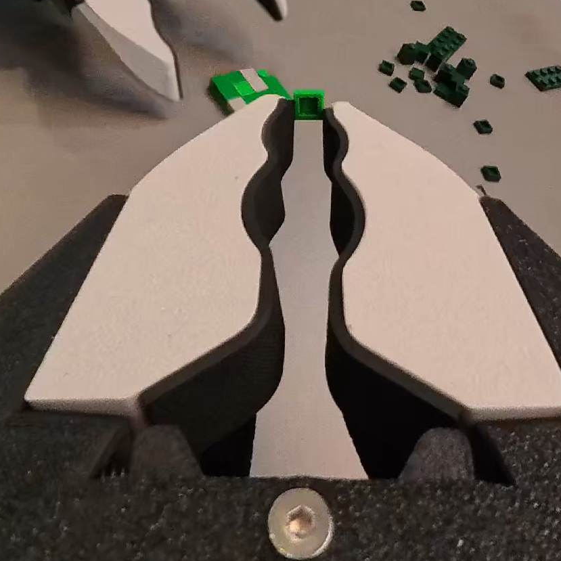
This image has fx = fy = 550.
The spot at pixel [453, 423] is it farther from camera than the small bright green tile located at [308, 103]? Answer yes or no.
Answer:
No.
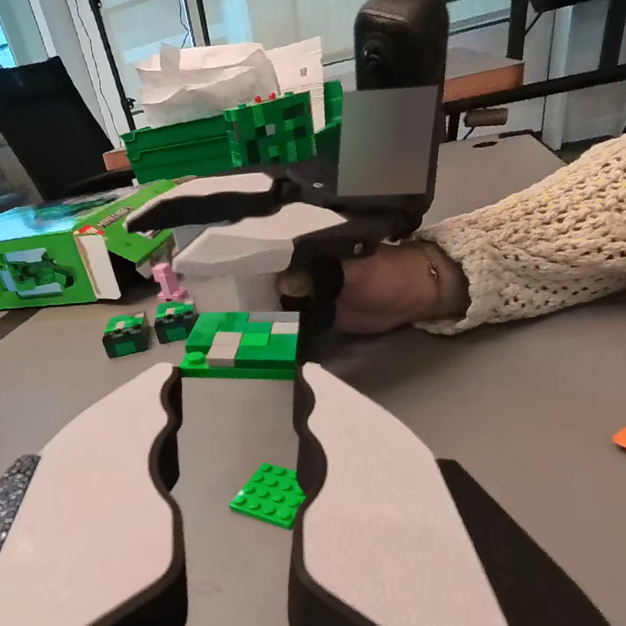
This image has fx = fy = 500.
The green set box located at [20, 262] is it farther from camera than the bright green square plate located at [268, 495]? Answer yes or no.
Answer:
Yes.
